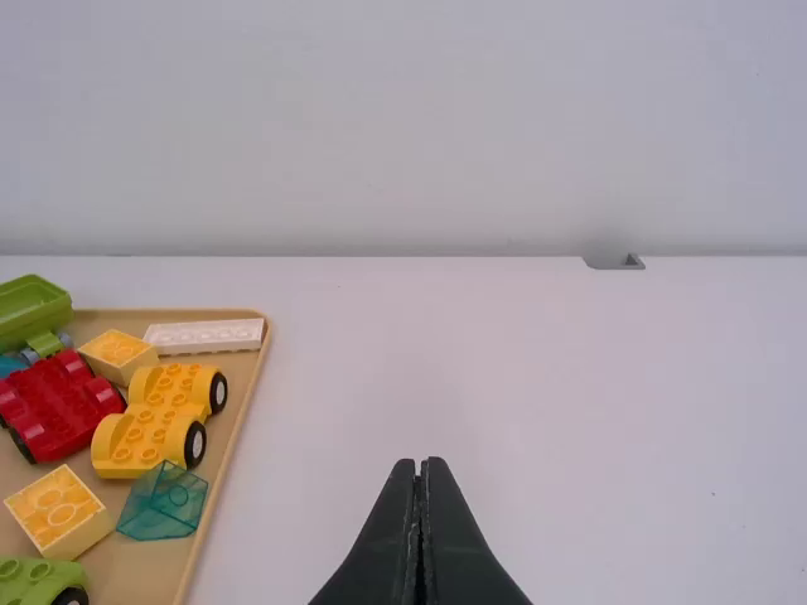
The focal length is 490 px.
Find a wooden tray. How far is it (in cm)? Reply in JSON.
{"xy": [130, 572], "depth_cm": 25.7}
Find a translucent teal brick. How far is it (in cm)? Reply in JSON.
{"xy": [164, 507], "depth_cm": 27.2}
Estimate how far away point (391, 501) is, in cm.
7.4
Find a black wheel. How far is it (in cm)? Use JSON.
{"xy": [197, 435], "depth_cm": 31.4}
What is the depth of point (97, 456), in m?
0.294
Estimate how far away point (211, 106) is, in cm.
49.8
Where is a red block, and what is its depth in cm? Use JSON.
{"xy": [54, 403], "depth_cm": 33.0}
